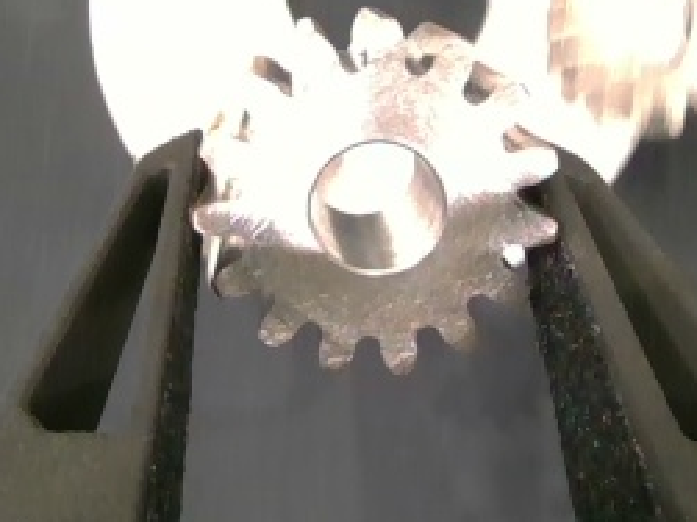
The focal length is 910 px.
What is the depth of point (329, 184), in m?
0.111
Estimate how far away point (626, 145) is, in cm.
20.1
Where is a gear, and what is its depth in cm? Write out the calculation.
Position in the image: (367, 217)
Endpoints: (265, 318), (481, 64)
Size in the image = sqrt((481 - 265)^2 + (318 - 64)^2) = 333 px
Actual size: about 4.0 cm
Depth = focal length * actual size / size in the image = 910 * 4.0 / 333 = 10.9 cm
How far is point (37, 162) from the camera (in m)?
0.214
